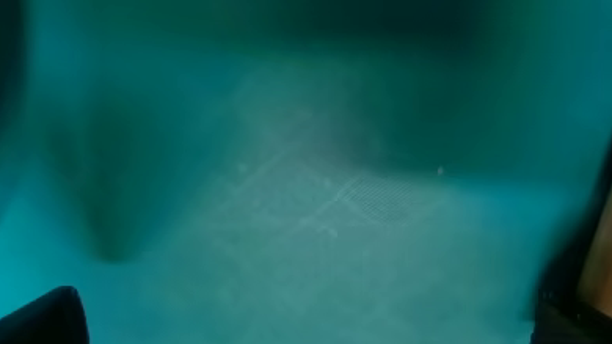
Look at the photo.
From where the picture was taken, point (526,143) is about 8.2 cm away.
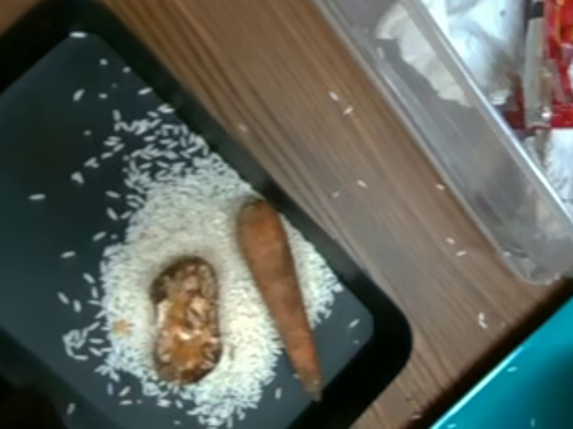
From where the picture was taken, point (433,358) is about 38.4 cm away.
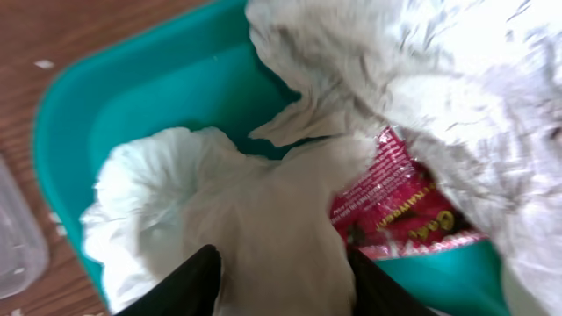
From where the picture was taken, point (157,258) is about 11.7 cm away.
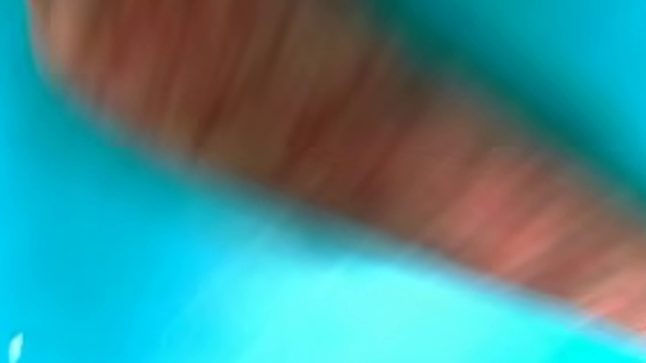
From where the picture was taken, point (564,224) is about 10.8 cm away.
